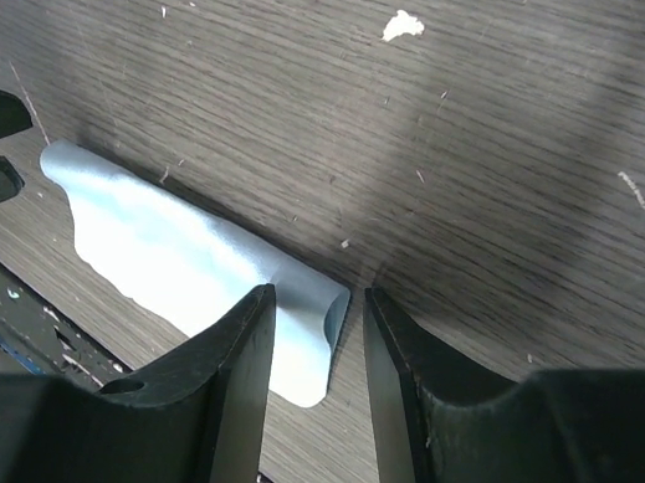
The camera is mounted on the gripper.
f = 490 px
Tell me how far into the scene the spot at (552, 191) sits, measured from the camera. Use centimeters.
11.3 centimeters
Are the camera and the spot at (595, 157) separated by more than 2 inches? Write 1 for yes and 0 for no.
1
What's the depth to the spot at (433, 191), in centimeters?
12.9 centimeters
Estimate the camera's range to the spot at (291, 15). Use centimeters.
13.3 centimeters
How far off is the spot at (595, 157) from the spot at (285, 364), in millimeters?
121 millimeters
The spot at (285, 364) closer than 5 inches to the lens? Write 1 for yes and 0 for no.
0
